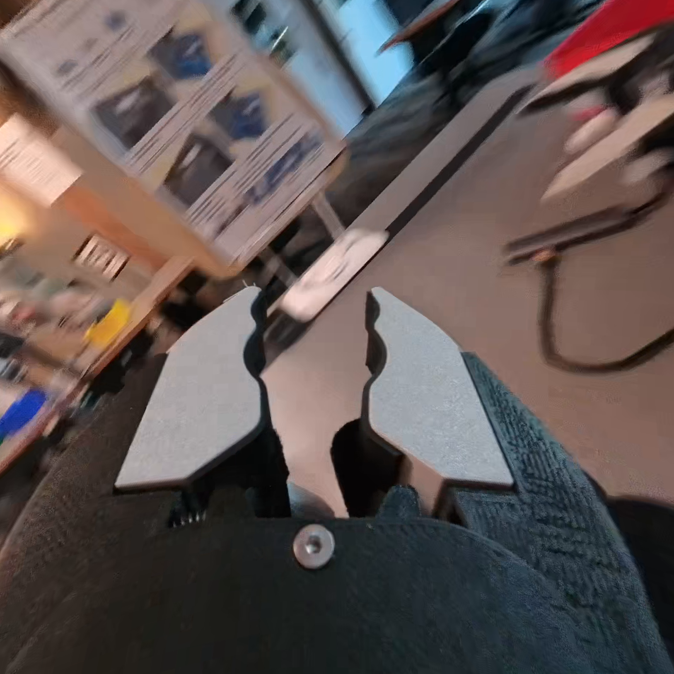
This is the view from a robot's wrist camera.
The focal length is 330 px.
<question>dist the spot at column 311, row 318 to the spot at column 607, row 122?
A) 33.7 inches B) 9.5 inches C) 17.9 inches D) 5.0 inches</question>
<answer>C</answer>
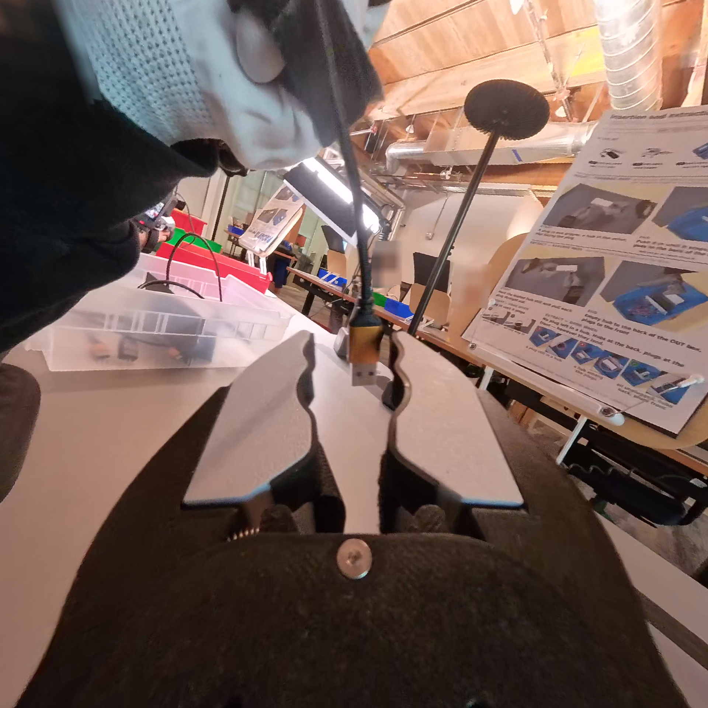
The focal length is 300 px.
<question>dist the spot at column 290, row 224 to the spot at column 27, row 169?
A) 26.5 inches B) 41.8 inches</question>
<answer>B</answer>
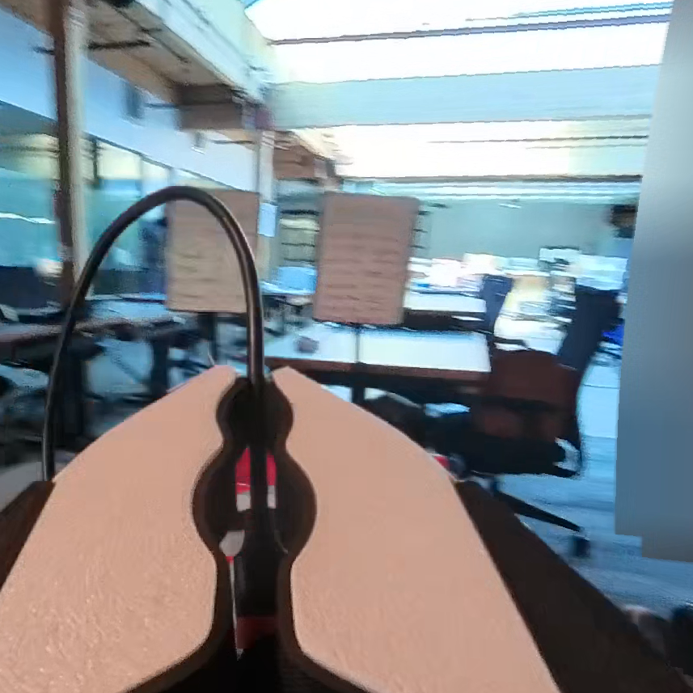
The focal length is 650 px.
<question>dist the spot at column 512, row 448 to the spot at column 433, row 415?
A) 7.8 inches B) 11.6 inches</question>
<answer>B</answer>
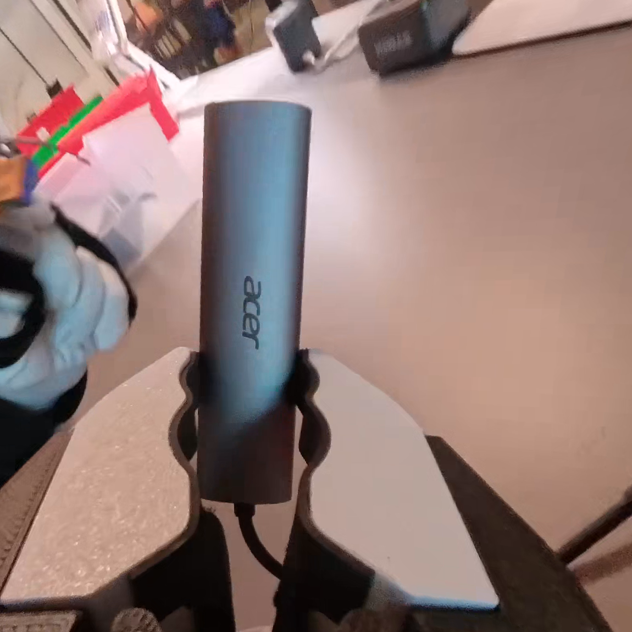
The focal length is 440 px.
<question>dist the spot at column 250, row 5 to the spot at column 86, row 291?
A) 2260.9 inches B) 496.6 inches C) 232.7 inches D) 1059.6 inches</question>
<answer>C</answer>
